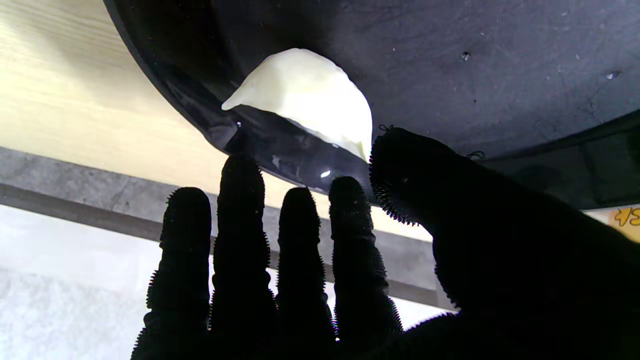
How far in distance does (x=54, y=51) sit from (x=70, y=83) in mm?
34

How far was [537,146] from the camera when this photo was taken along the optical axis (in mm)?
148

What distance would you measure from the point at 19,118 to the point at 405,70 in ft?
1.065

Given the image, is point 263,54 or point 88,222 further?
point 88,222

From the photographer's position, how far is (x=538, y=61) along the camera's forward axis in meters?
0.100

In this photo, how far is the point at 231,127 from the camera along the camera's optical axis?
13.9cm

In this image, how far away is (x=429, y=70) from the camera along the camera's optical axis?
0.113 m

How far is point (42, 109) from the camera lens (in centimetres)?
21.4

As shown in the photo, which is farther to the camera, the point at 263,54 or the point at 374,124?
the point at 374,124

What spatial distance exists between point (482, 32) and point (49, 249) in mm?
425

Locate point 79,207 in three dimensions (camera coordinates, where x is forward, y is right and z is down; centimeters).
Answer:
(32.4, -27.7, 3.0)

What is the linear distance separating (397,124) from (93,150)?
0.308 metres

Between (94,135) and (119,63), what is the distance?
139mm

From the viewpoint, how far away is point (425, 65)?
11.1 centimetres

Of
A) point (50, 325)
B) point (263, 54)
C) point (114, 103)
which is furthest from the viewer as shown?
point (50, 325)

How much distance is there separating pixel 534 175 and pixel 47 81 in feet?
0.996

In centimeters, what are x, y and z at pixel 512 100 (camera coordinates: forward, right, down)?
(12.1, 9.0, -3.6)

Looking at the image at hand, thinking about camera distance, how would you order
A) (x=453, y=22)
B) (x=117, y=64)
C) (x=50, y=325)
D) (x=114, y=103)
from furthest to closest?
1. (x=50, y=325)
2. (x=114, y=103)
3. (x=117, y=64)
4. (x=453, y=22)

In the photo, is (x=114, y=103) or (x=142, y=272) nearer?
(x=114, y=103)

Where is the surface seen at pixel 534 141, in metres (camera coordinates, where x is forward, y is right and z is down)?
(0.145, 0.120, -0.022)

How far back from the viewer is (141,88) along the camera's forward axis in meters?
0.166

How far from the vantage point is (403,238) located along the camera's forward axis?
17.17 inches

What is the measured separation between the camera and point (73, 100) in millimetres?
193
